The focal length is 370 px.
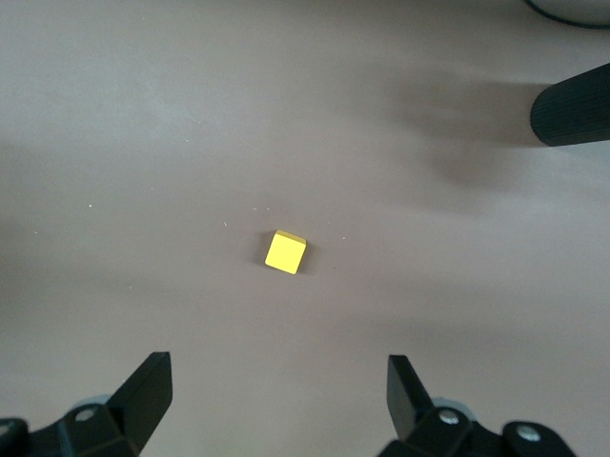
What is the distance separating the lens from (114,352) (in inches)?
24.79

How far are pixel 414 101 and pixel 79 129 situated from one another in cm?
52.6

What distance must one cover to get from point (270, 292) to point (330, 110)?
1.014ft

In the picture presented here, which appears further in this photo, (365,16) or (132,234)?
(132,234)

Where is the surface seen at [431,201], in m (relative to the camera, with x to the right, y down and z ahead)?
(0.200, -0.046, 0.594)

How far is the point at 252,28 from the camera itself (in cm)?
55.4

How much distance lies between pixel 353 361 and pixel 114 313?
413mm

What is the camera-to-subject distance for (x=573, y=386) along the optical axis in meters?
0.64

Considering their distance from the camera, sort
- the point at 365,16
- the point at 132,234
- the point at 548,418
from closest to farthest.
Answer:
the point at 365,16 < the point at 132,234 < the point at 548,418

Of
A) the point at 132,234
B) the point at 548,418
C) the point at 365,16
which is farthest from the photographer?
the point at 548,418

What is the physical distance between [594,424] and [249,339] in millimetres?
631

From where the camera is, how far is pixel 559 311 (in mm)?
622

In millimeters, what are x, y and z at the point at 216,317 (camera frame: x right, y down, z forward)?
(-153, 148, 622)

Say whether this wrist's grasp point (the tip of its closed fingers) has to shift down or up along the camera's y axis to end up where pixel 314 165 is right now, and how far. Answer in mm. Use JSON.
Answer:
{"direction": "up", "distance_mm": 162}

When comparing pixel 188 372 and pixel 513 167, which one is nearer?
pixel 513 167

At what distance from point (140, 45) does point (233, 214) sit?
0.29m

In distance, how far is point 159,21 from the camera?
1.810 ft

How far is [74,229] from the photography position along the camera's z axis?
23.52 inches

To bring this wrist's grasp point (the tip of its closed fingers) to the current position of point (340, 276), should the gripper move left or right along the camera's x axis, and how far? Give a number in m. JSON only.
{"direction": "right", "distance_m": 0.066}

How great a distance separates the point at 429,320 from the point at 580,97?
383mm

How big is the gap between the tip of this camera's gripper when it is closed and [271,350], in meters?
0.49

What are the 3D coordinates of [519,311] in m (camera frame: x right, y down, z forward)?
(0.361, 0.139, 0.622)

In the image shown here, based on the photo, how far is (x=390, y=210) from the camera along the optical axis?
0.60m

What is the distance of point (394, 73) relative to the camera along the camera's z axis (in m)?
0.56

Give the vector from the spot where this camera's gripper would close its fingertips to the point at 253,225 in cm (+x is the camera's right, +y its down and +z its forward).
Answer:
(-7.7, -6.8, 43.5)

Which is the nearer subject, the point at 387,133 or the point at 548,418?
the point at 387,133

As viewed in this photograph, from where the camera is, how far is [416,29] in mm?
555
